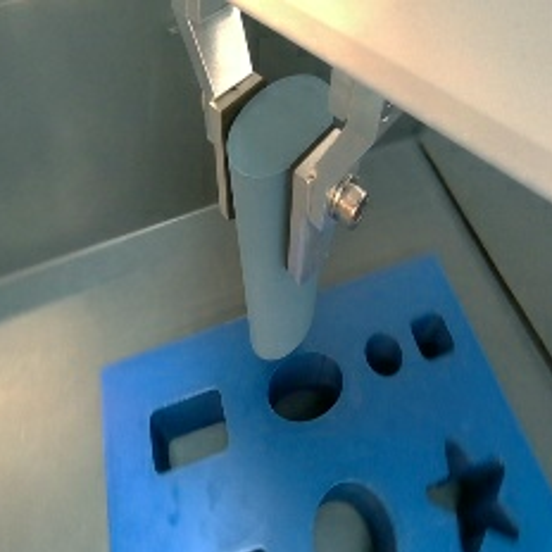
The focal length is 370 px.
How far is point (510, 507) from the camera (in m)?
0.190
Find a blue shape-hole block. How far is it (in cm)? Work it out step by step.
Location: (384, 429)
Edge pixels: (105, 449), (518, 431)
Size in the image = sqrt((518 - 105)^2 + (449 - 431)^2) = 413 px
Physical size: about 23.2 cm
Distance = focal length * physical size / size in the image = 370 * 23.2 / 413 = 20.8 cm
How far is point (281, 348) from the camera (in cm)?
19.3
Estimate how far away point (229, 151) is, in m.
0.119
